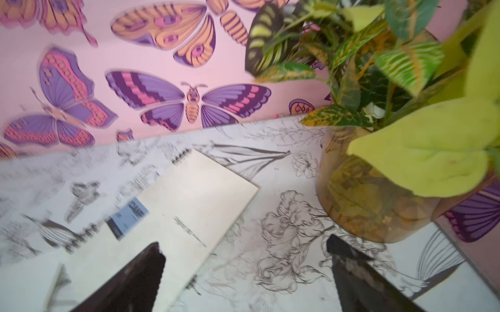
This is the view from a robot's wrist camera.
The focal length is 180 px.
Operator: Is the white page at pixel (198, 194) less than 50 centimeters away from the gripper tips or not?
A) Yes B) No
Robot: A) Yes
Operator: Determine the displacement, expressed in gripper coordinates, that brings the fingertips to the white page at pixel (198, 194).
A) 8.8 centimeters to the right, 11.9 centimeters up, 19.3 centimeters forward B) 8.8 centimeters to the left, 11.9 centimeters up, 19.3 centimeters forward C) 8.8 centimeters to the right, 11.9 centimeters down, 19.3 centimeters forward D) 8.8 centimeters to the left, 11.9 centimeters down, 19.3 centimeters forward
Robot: D) 8.8 centimeters to the left, 11.9 centimeters down, 19.3 centimeters forward
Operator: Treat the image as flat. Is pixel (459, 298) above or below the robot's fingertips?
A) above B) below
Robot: B) below
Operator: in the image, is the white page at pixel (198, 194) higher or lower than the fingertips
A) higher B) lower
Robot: A) higher
